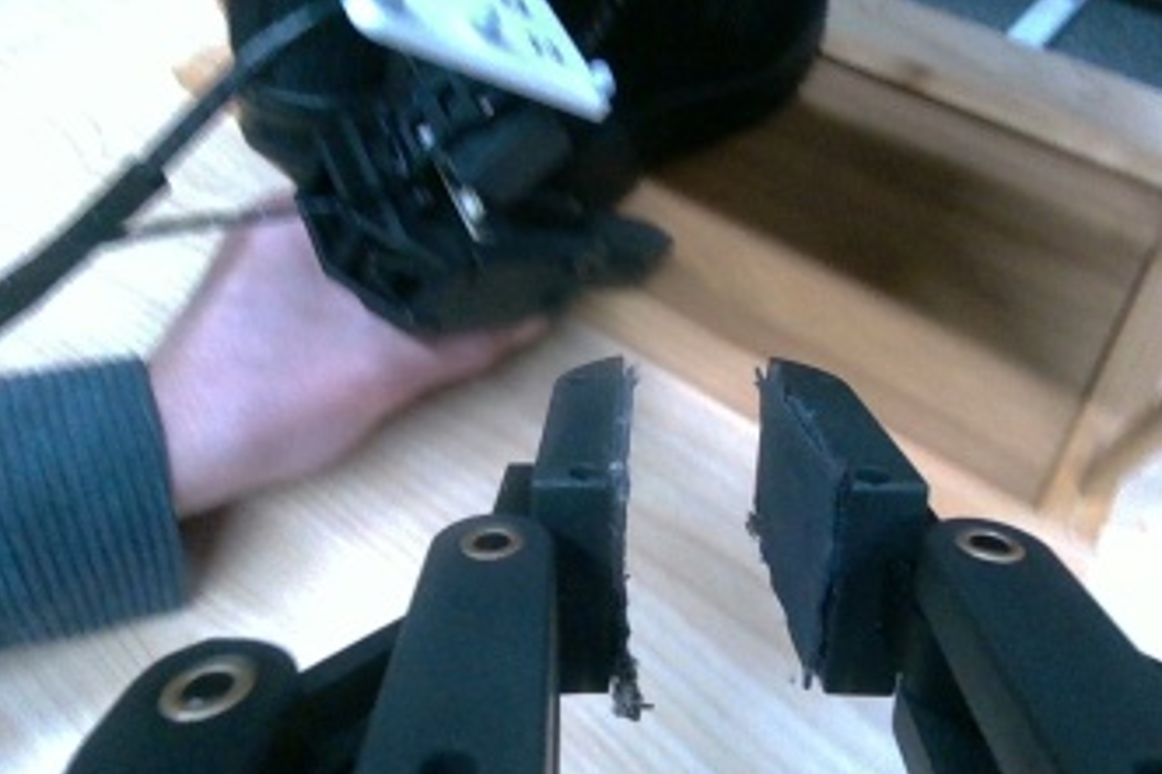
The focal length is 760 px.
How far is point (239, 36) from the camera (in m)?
0.300
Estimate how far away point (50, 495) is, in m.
0.198
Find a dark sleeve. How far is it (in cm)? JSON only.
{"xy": [29, 541], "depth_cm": 19.6}
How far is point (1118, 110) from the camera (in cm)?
36.7
